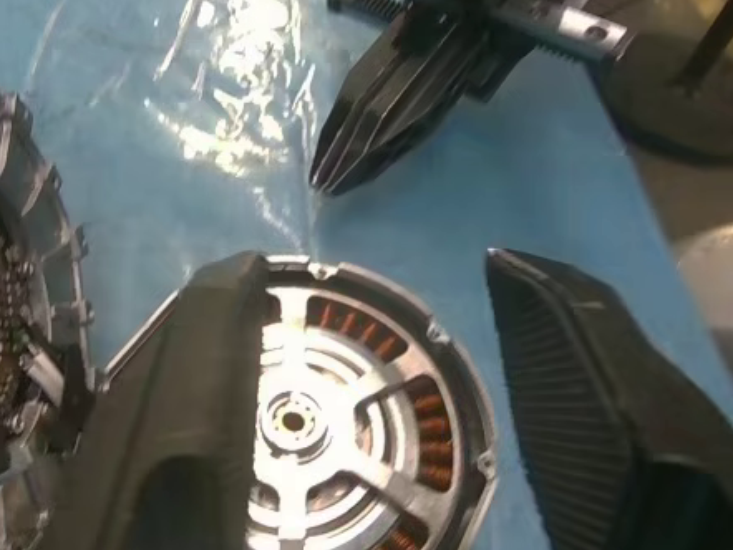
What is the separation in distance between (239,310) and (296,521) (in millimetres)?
81

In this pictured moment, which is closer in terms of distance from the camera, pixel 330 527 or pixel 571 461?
pixel 571 461

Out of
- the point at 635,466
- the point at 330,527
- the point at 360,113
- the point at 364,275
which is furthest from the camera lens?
the point at 360,113

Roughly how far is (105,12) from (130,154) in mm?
93

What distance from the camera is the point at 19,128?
124mm

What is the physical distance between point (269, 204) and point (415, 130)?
0.193 ft

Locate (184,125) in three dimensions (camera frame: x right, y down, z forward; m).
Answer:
(-0.072, -0.059, 0.249)

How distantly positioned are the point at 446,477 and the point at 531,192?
0.461 feet

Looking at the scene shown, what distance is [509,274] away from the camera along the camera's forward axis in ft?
0.314

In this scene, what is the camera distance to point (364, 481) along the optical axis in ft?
0.483

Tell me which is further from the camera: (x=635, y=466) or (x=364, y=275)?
(x=364, y=275)

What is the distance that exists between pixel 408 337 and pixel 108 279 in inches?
4.22

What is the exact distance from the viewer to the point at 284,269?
16.6 centimetres

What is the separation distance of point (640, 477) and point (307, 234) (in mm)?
174

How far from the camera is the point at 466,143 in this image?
264 mm

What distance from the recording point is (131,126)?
246 millimetres

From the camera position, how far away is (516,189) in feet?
0.834

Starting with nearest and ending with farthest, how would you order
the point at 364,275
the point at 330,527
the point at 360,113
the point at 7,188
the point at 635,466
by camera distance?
the point at 635,466
the point at 7,188
the point at 330,527
the point at 364,275
the point at 360,113

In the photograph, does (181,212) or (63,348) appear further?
(181,212)

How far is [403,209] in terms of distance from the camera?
0.791ft

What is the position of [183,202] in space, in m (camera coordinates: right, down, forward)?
(-0.066, -0.026, 0.229)

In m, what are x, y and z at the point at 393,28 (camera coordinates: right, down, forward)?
(0.009, -0.086, 0.223)

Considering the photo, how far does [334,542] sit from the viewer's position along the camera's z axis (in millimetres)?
140
